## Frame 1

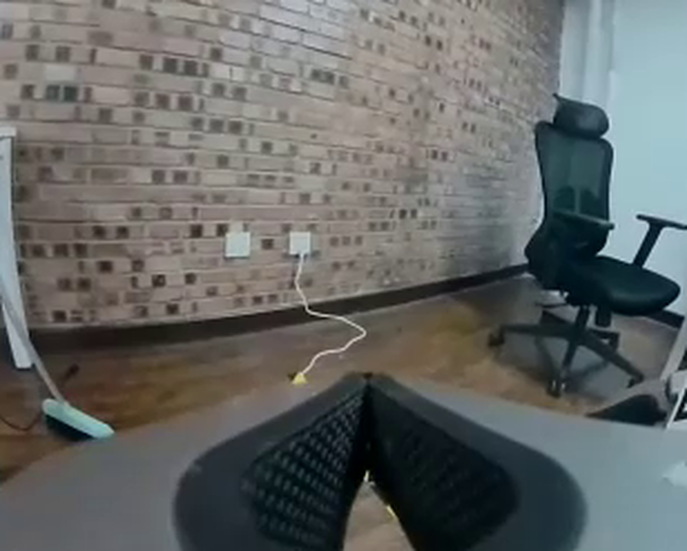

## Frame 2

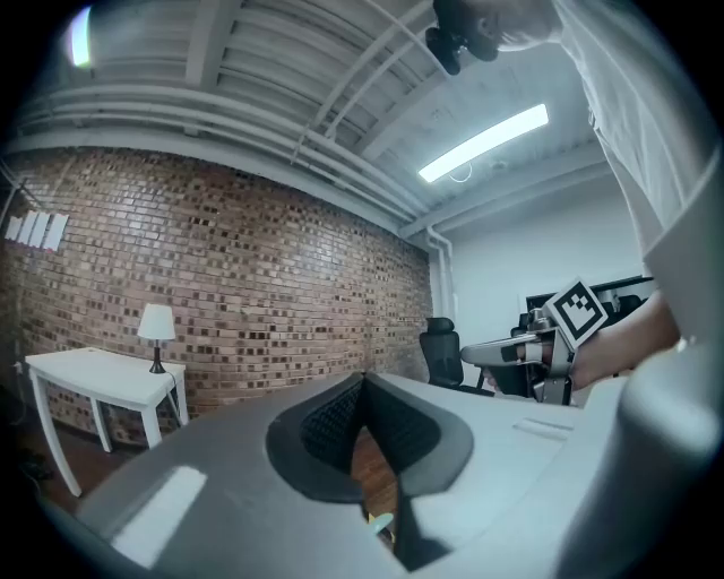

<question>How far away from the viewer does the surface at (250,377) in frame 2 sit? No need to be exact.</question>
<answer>~102 centimeters.</answer>
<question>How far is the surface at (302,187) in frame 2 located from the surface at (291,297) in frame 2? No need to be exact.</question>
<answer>~114 centimeters.</answer>
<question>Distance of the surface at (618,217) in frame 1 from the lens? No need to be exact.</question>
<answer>~180 centimeters.</answer>
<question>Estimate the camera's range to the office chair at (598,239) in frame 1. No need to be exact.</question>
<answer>~133 centimeters.</answer>
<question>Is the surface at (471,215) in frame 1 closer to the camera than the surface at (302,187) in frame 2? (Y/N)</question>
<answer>N.</answer>
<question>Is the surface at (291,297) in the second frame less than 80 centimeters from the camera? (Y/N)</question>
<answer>N.</answer>
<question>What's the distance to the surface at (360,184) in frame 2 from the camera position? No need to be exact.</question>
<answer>~187 centimeters.</answer>
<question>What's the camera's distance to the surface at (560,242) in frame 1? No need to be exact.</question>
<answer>~118 centimeters.</answer>
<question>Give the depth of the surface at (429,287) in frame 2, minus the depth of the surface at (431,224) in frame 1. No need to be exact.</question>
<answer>101 centimeters.</answer>
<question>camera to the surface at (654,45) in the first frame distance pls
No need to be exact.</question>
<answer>~130 centimeters.</answer>
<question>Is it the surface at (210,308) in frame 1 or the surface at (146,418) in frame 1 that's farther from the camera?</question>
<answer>The surface at (210,308) in frame 1.</answer>
